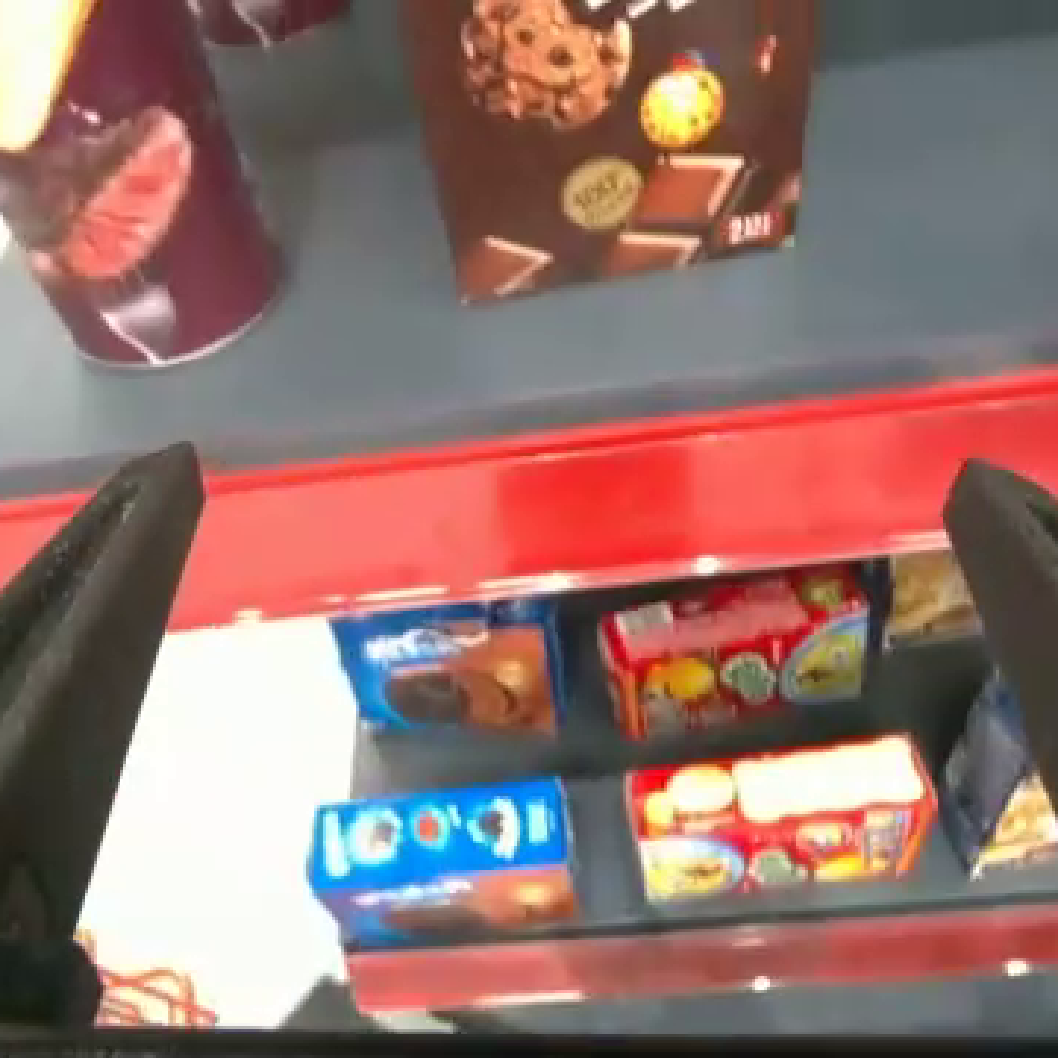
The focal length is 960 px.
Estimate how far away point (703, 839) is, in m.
0.490
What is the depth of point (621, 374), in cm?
22.4
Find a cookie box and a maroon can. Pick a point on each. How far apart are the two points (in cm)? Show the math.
Cookie box: at (615, 133), depth ~ 21.8 cm
Maroon can: at (101, 163), depth ~ 21.0 cm
Difference across the image ~ 11.4 cm
Depth difference = 21.8 - 21.0 = 0.8 cm
Total distance = sqrt(difference across the image**2 + depth difference**2) = sqrt(11.4**2 + 0.8**2) = 11.4 cm
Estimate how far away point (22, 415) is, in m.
0.249
